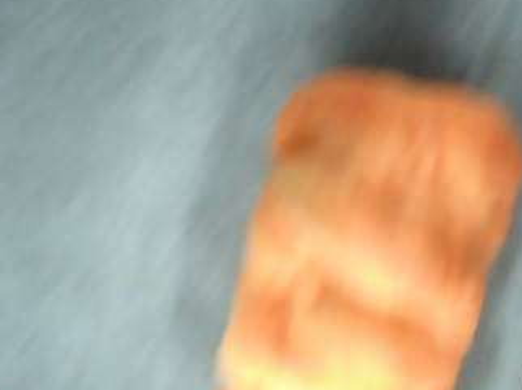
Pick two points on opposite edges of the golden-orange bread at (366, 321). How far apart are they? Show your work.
Real size ≈ 5.4 cm
Opposite edges: (237, 288), (468, 347)
Size in the image = √((468 - 237)² + (347 - 288)²) = 238 px
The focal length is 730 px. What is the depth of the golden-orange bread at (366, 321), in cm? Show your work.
Distance = focal length × real size / size in the image = 730 × 5.4 / 238 = 16.6 cm
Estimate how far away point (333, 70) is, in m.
0.195
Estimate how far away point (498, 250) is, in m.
0.189
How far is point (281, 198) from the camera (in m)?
0.168
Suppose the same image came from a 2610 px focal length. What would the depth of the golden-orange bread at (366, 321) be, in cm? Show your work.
Distance = focal length × real size / size in the image = 2610 × 5.4 / 238 = 59.2 cm
